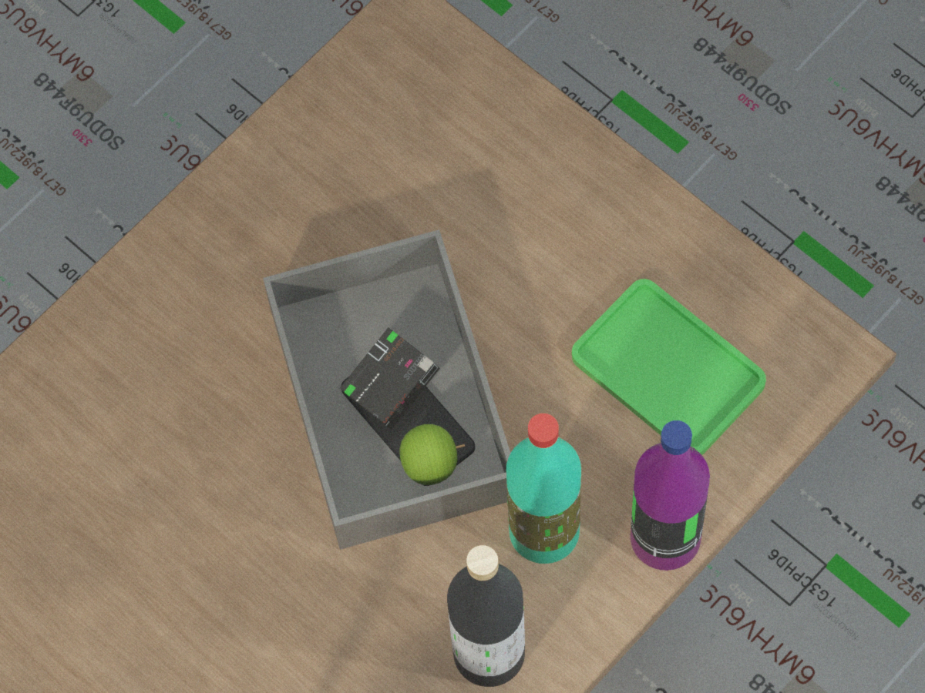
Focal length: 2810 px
How far is the box seen at (x=389, y=378) located from the bottle seen at (x=669, y=500)?
~0.38 m
Not the pixel distance, the real one: how far is the surface at (x=358, y=541) from the surface at (x=364, y=290)?
~0.30 m
How far does the bottle seen at (x=669, y=500) lie from the point of view of this shot?
~2.82 m
Of the box seen at (x=389, y=378) and the surface at (x=739, y=540), which sits deeper in the scene?
The surface at (x=739, y=540)
